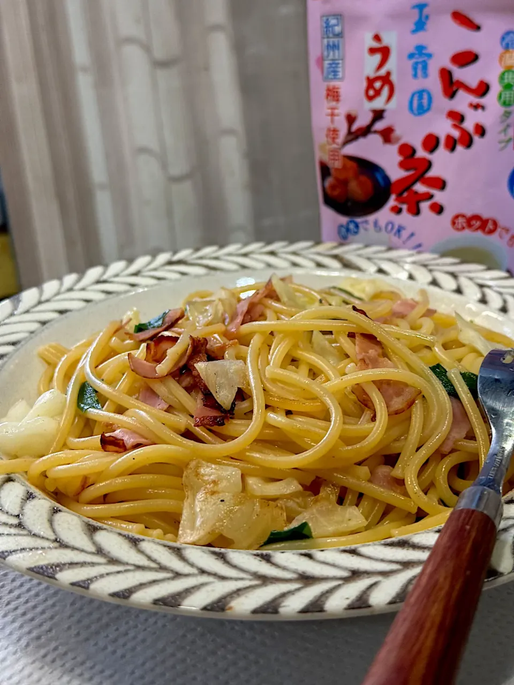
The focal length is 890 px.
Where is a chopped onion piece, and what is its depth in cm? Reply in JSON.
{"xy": [224, 509], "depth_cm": 29.3}
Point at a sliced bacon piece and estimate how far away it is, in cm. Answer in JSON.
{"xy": [386, 388], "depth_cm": 33.7}
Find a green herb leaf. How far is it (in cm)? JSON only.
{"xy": [290, 534], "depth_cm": 29.0}
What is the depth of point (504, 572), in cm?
24.6
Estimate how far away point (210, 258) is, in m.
0.48
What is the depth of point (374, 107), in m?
0.48
